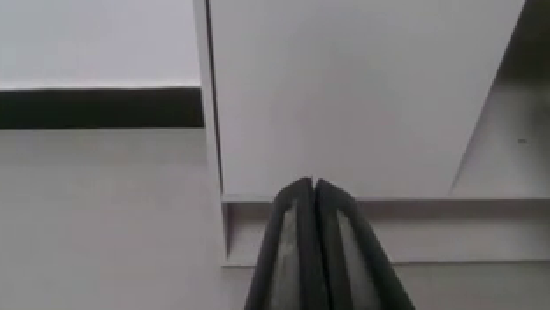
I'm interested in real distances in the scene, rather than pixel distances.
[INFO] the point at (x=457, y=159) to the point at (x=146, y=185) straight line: 15.2 inches.
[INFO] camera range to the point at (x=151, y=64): 28.7 inches.
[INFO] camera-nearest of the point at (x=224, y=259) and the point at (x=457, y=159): The point at (x=457, y=159).
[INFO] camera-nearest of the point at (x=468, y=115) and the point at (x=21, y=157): The point at (x=468, y=115).
